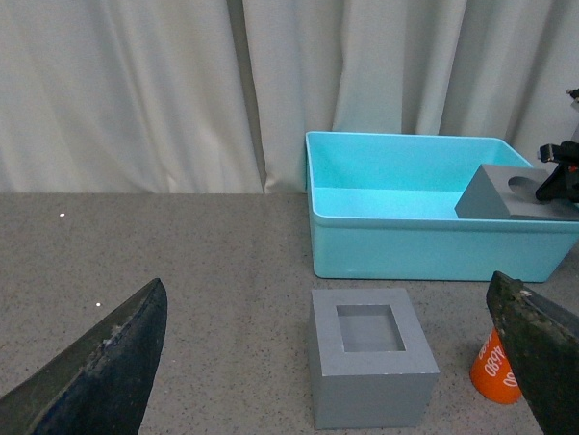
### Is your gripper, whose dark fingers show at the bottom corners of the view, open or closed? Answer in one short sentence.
My gripper is open.

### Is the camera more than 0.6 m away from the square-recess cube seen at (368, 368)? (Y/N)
N

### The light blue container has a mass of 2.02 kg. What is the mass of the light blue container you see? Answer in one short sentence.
The light blue container has a mass of 2.02 kg.

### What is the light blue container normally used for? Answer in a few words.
Holding or storing things

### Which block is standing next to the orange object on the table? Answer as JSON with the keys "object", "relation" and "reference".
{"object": "grey block with a square recess", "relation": "next to", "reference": "orange object"}

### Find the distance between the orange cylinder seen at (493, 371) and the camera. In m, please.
Roughly 0.342 m

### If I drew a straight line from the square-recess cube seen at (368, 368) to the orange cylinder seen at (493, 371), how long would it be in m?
Roughly 0.136 m

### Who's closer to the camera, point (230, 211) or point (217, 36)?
Point (217, 36)

